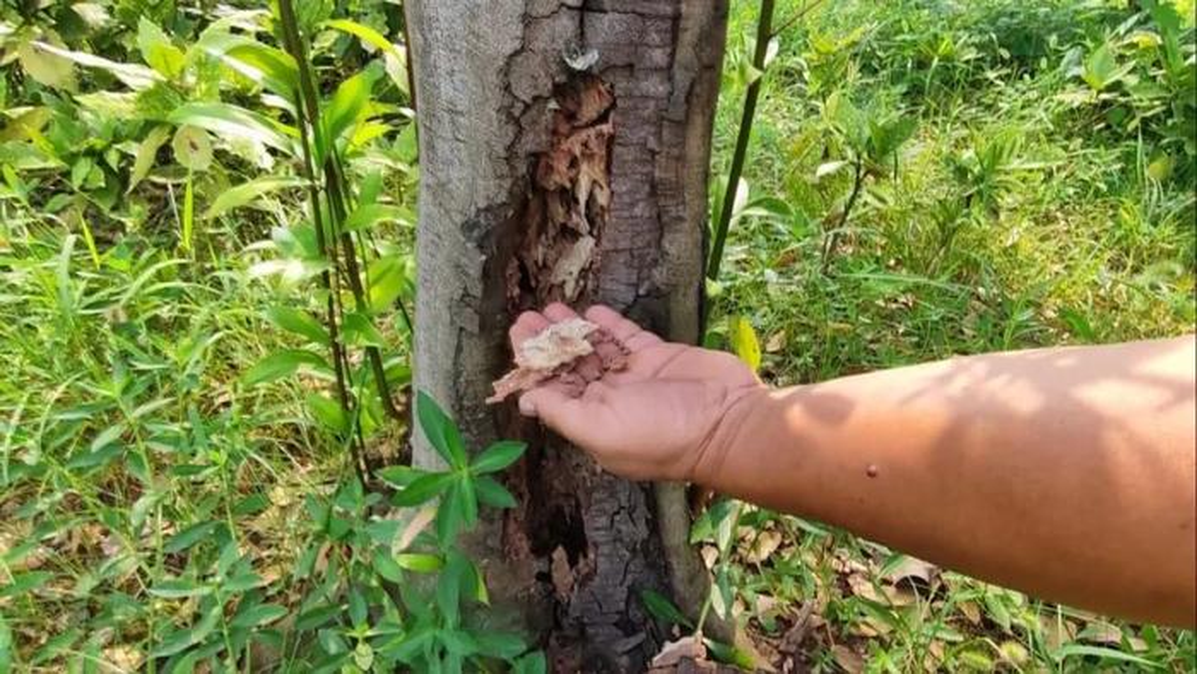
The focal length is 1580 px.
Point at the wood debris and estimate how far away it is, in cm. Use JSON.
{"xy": [561, 358], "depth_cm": 108.1}
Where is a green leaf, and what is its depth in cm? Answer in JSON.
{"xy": [108, 65], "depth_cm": 161.9}
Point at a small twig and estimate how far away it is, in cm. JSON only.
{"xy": [845, 214], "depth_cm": 165.8}
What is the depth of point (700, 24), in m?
1.028
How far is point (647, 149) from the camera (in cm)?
107.2
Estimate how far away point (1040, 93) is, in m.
2.038
